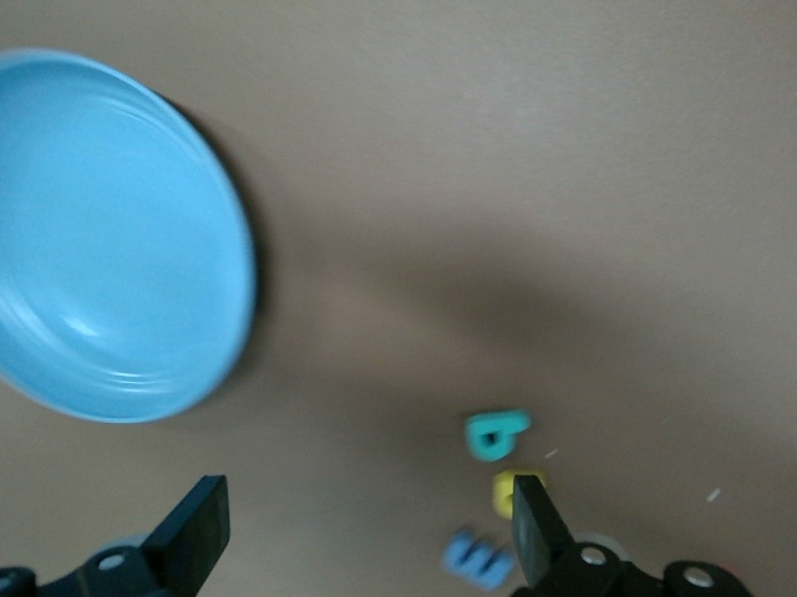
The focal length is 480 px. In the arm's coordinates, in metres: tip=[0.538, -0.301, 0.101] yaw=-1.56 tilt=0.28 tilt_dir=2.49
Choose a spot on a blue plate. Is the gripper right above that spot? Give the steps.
Blue plate: pixel (128, 260)
Spot straight below the gripper: (417, 357)
Error right in the picture ≈ -0.164 m
Error up in the picture ≈ 0.053 m
Picture right, in the arm's axes = (cos(yaw), sin(yaw)) = (cos(-1.56), sin(-1.56)) = (0.011, -1.000)
Picture up, in the arm's axes = (-sin(yaw), cos(yaw)) = (1.000, 0.011)
Move = error right * picture right + error up * picture up = -0.164 * (0.011, -1.000) + 0.053 * (1.000, 0.011) = (0.051, 0.165) m
New position = tip + move = (0.538, -0.301) + (0.051, 0.165) = (0.589, -0.136) m
Distance to move = sqrt(0.051^2 + 0.165^2) = 0.173 m
Lined up (within 0.02 m)? 0.173 >= 0.02, so no
